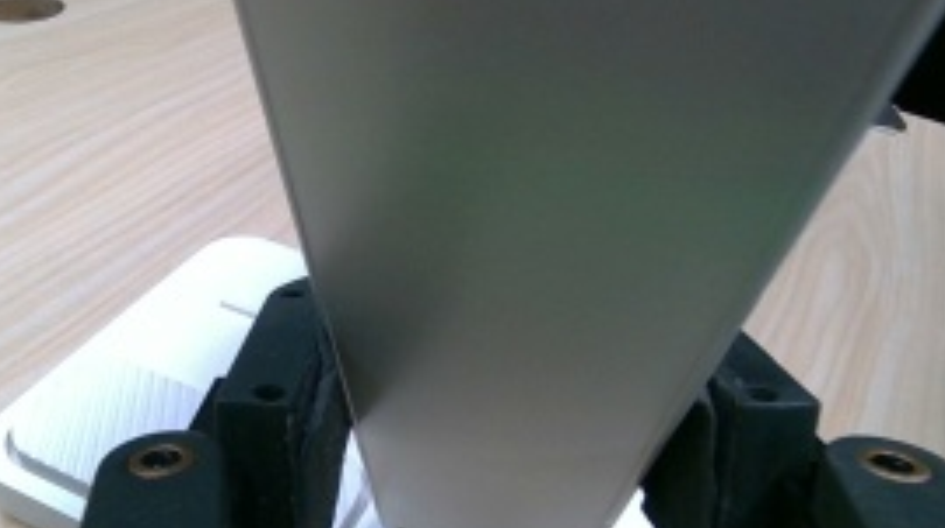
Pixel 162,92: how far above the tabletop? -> About 0 cm
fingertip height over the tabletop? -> About 10 cm
